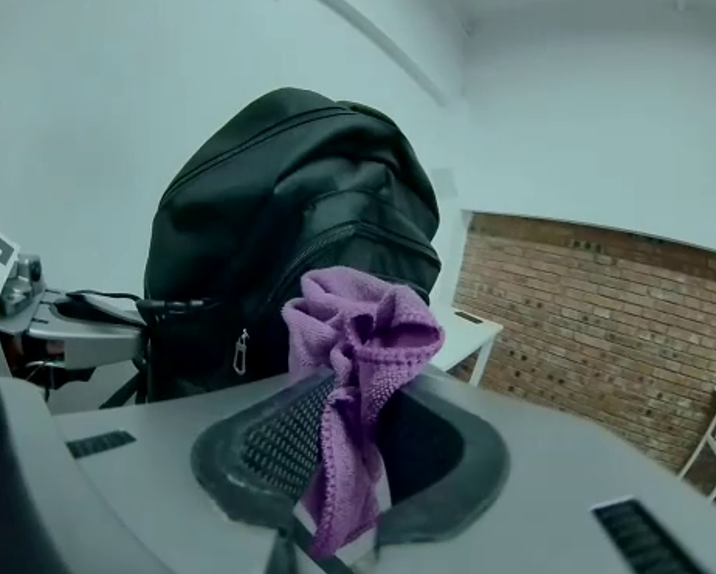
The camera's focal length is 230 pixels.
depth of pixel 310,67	0.668 m.
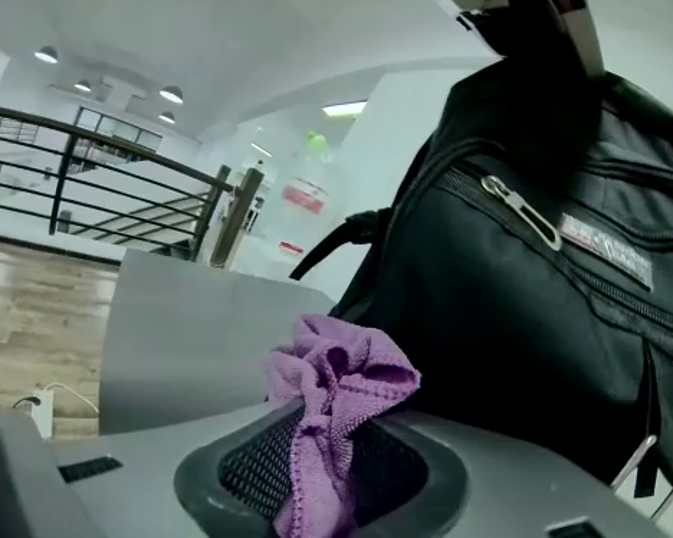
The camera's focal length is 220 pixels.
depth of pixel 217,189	1.937 m.
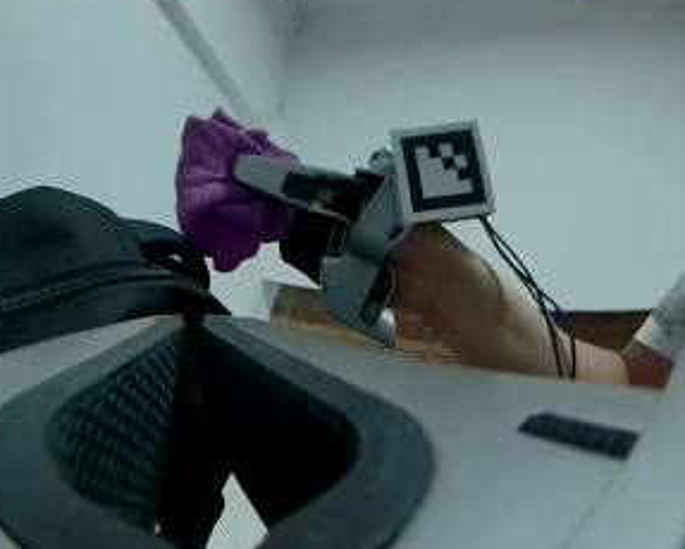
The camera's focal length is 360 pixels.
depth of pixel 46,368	0.065 m.
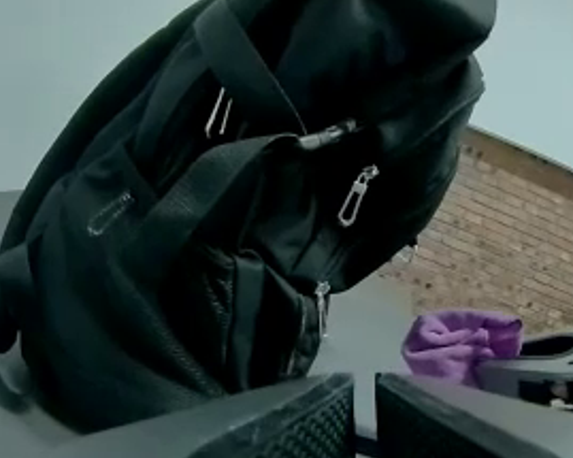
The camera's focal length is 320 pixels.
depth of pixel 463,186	1.595 m.
